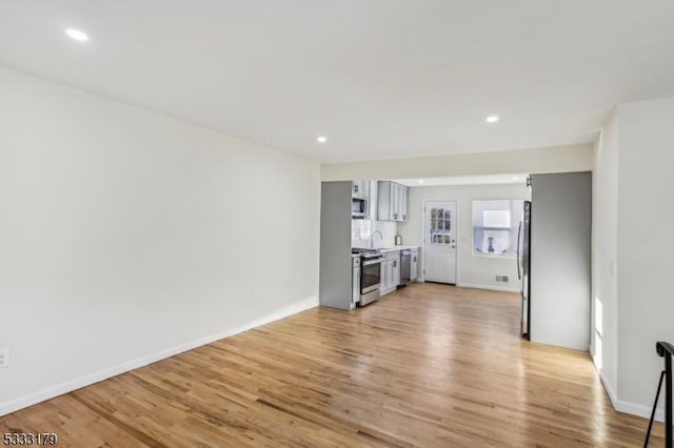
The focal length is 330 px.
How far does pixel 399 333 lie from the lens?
438 centimetres

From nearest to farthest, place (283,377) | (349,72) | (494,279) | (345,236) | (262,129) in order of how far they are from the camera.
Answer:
1. (349,72)
2. (283,377)
3. (262,129)
4. (345,236)
5. (494,279)

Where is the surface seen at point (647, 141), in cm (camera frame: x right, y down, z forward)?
(241, -64, 258)

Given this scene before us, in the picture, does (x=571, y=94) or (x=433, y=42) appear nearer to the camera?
(x=433, y=42)

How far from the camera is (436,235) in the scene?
8422 millimetres

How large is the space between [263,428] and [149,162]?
2600 millimetres

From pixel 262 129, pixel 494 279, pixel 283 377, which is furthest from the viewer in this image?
pixel 494 279

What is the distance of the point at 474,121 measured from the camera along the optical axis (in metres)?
3.27

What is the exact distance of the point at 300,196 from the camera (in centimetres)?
534

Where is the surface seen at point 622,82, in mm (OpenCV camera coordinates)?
(1998, -990, 2318)

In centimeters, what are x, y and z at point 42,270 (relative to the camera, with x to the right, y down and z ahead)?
(-227, 36, 256)

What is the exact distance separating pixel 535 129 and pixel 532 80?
1.38 metres

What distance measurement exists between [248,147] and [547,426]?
4.12 meters

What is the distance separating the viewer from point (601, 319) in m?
3.21

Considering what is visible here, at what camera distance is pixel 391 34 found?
5.95 feet

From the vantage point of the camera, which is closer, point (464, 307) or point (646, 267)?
point (646, 267)

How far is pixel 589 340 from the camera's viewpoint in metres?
3.90

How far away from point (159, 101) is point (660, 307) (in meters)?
4.42

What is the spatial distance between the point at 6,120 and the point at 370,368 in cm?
357

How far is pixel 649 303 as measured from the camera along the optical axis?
2543 mm

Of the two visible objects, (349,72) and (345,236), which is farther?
(345,236)

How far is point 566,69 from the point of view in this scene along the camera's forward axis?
2.16m

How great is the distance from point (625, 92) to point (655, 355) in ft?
6.58
